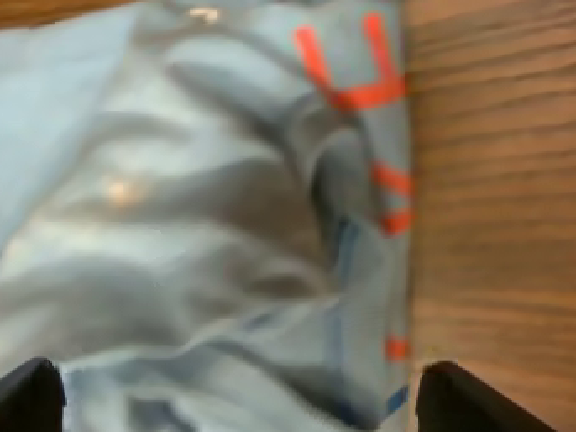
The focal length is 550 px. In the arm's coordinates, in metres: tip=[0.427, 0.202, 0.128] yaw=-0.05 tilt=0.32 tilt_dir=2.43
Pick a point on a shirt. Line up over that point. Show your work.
Shirt: pixel (160, 209)
Spot straight below the gripper: (311, 229)
Error right in the picture ~ -0.049 m
Error up in the picture ~ 0.008 m
Picture right, in the arm's axes = (cos(yaw), sin(yaw)) = (cos(-0.05), sin(-0.05)) = (0.999, -0.050)
Picture up, in the arm's axes = (-sin(yaw), cos(yaw)) = (0.050, 0.999)
Move = error right * picture right + error up * picture up = -0.049 * (0.999, -0.050) + 0.008 * (0.050, 0.999) = (-0.049, 0.010) m
Goal = tip + move = (0.427, 0.202) + (-0.049, 0.010) = (0.378, 0.212) m
Length of the move = sqrt((-0.049)**2 + 0.010**2) = 0.050 m
Lined up before moving (within 0.02 m)? 0.050 >= 0.02, so no
